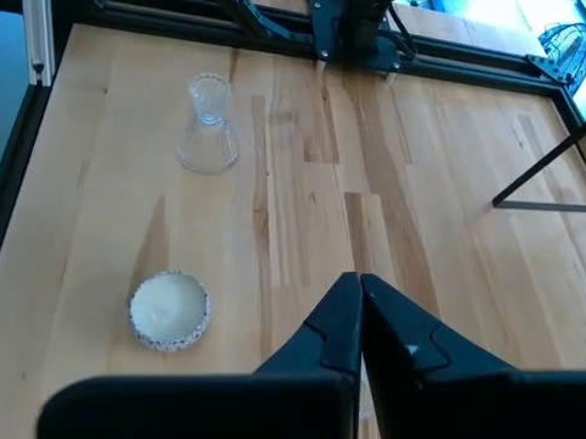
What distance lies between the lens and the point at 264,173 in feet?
1.46

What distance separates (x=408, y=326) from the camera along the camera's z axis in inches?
2.80

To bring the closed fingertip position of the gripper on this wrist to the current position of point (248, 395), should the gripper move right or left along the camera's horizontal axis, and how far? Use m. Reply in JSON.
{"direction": "left", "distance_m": 0.024}

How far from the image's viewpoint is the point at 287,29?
0.56 meters

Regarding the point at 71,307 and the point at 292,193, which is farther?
the point at 292,193

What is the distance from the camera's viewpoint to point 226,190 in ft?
1.39

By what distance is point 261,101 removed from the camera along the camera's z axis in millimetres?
496

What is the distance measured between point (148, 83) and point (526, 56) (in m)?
0.61

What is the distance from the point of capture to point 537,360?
0.40 m

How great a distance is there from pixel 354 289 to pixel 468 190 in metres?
0.46

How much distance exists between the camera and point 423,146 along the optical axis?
0.52 m

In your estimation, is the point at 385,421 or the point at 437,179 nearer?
the point at 385,421

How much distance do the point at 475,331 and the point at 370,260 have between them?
13.2 cm

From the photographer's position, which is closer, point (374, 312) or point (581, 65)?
point (374, 312)

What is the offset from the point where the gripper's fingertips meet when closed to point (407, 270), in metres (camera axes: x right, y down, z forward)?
(0.103, 0.036, 0.311)

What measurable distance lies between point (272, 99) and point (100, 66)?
199 millimetres

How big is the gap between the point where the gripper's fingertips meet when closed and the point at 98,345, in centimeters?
29.4

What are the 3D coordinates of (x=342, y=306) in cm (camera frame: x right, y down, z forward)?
(1.0, 1.8, 8.1)

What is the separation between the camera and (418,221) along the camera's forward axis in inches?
17.87

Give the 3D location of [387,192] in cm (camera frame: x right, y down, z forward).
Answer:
(11.3, -3.3, 46.5)

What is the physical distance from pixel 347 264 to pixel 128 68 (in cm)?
34.1

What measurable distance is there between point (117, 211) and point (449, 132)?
43.1 centimetres

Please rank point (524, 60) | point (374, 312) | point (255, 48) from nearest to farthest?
point (374, 312), point (255, 48), point (524, 60)

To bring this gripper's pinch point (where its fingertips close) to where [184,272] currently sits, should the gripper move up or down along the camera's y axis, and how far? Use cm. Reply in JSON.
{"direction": "down", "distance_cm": 3.0}

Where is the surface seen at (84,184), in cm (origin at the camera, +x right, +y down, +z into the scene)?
(-19.9, -3.3, 39.7)

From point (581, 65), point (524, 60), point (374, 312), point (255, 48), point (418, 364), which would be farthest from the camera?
point (581, 65)

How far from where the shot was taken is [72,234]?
1.215 ft
